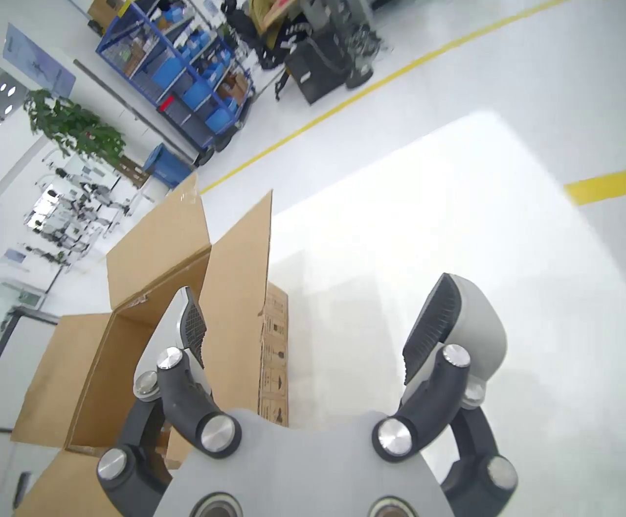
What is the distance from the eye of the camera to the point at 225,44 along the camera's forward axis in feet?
11.184

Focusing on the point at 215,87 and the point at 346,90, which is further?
the point at 215,87

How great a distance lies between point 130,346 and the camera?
44.3 centimetres

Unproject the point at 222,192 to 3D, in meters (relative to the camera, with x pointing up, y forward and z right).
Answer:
(0.797, 2.620, -0.968)

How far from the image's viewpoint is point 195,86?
2.885 metres

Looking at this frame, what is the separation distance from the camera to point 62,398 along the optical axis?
14.57 inches

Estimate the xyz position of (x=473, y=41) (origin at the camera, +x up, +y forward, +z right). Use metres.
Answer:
(1.488, 1.397, 1.082)

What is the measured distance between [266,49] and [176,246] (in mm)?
3430

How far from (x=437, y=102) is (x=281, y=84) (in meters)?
2.453

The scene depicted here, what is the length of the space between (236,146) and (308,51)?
1.506m

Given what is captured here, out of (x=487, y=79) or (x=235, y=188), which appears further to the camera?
(x=235, y=188)

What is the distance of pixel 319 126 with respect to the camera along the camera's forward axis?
2035mm

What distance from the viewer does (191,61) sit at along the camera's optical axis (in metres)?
2.762

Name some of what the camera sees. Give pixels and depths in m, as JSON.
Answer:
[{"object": "box", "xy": [157, 265], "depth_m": 0.374}]

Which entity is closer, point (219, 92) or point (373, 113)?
point (373, 113)

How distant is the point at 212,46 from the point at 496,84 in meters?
3.919

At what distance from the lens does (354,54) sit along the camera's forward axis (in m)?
2.031

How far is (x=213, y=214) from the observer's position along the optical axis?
8.165ft
